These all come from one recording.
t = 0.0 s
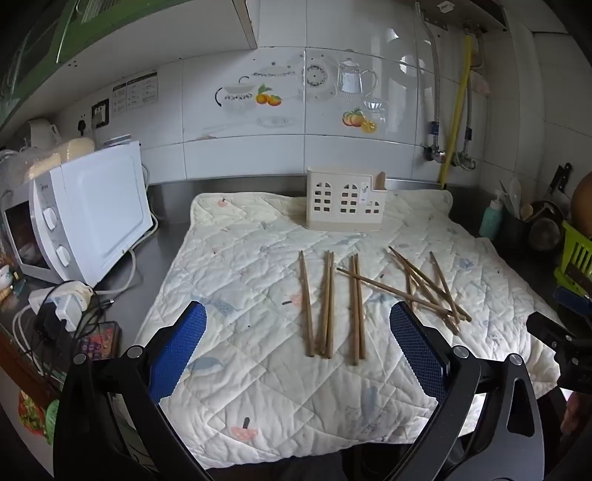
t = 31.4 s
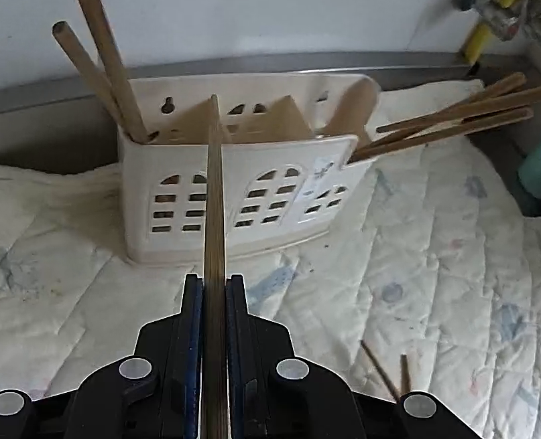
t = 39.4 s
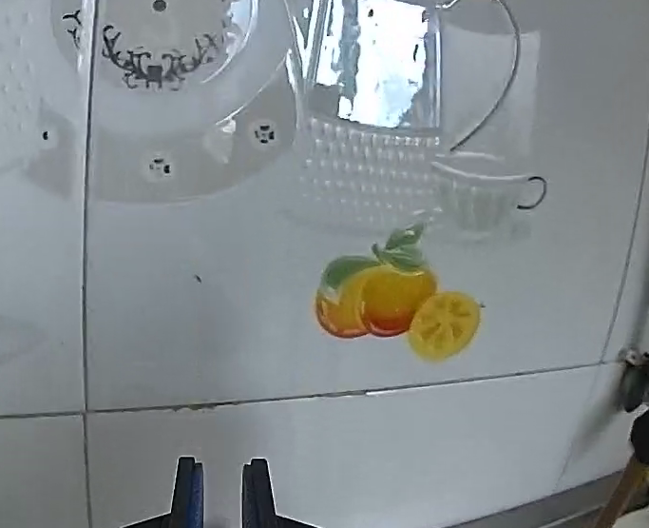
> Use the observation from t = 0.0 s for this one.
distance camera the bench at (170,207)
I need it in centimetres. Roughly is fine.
59 cm.
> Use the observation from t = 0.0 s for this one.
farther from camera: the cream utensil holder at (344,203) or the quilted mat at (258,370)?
The cream utensil holder.
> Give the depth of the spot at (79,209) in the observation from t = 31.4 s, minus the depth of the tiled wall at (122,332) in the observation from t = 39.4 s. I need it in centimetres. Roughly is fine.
10 cm.
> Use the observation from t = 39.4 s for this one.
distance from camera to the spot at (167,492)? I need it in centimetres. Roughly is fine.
25 cm.
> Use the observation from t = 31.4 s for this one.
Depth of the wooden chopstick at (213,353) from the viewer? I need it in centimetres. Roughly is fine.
10 cm.
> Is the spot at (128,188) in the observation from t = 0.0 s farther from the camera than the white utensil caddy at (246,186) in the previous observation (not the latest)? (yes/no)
Yes.
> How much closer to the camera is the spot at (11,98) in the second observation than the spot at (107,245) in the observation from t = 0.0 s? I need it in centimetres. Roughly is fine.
11 cm.
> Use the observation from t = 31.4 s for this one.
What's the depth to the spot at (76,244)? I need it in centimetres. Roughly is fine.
31 cm.
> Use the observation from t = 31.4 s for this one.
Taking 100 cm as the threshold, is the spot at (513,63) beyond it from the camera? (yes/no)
No.
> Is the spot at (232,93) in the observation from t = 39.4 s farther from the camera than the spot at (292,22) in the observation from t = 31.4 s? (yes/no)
No.
